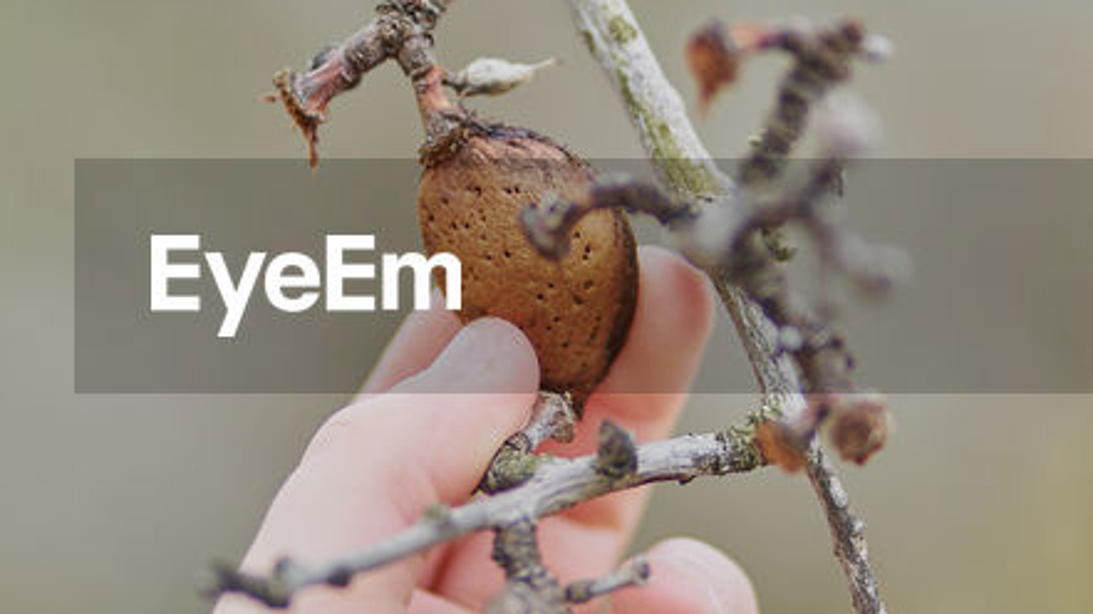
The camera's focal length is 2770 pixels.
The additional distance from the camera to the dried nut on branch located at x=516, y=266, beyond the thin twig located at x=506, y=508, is 4.1cm.
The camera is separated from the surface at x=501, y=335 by 30.5cm.
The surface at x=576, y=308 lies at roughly 30.1cm from the camera.
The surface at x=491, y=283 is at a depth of 30.1cm.
